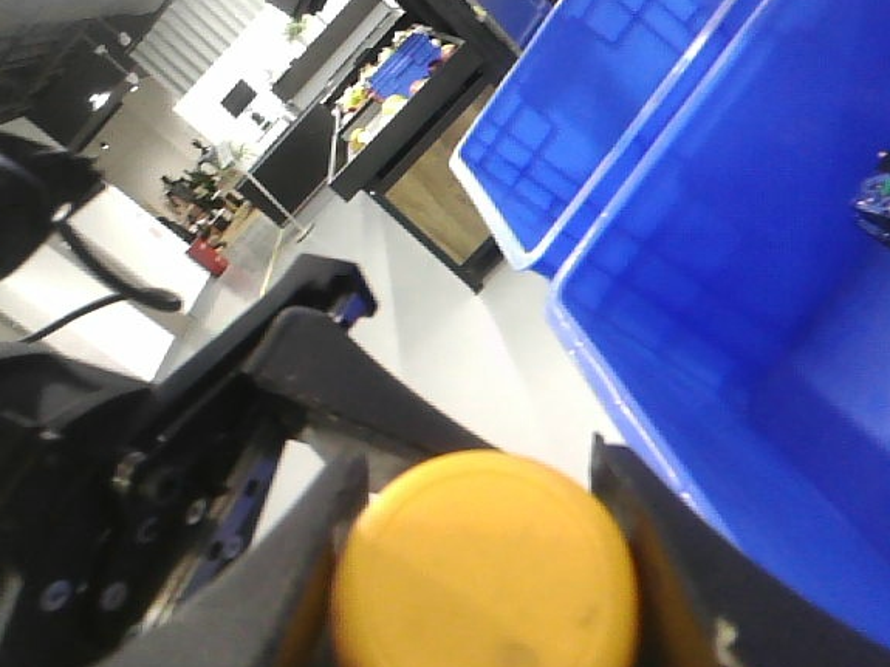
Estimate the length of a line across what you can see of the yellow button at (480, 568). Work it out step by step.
Physical span ≈ 3.4 cm
Edges: (338, 568), (632, 568)
Apparent span = 632 − 338 = 294 px
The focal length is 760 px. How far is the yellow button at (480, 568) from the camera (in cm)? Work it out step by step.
Distance from the camera = focal length × physical span / apparent span = 760 × 3.4 / 294 = 8.8 cm
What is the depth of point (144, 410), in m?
0.165
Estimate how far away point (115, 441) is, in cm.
15.7
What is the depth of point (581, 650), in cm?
8.4
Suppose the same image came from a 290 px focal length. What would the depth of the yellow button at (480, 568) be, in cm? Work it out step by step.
Distance from the camera = focal length × physical span / apparent span = 290 × 3.4 / 294 = 3.4 cm
